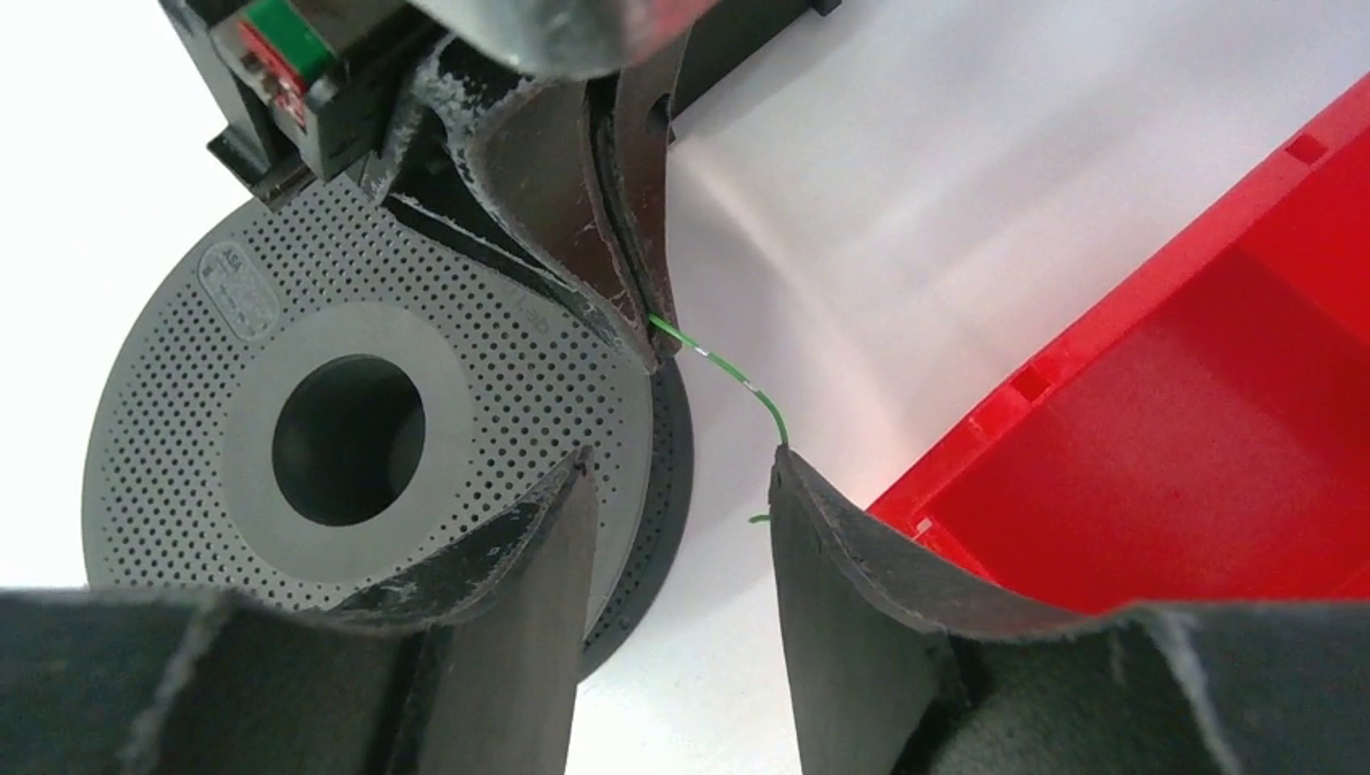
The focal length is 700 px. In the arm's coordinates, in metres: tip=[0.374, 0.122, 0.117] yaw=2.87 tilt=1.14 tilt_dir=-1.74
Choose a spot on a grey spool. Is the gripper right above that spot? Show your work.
Grey spool: pixel (354, 388)
Spot straight below the gripper: (750, 503)
Gap right in the image ~ -0.124 m
Gap up in the image ~ 0.035 m
Image right, in the arm's axes = (cos(yaw), sin(yaw)) = (cos(2.87), sin(2.87)) = (-0.963, 0.268)
Image up, in the arm's axes = (-sin(yaw), cos(yaw)) = (-0.268, -0.963)
Move = gap right * image right + gap up * image up = -0.124 * (-0.963, 0.268) + 0.035 * (-0.268, -0.963) = (0.110, -0.067) m
New position = tip + move = (0.374, 0.122) + (0.110, -0.067) = (0.484, 0.055) m
Length of the move = sqrt(0.110**2 + (-0.067)**2) = 0.129 m
Lined up (within 0.02 m)? 0.129 >= 0.02, so no
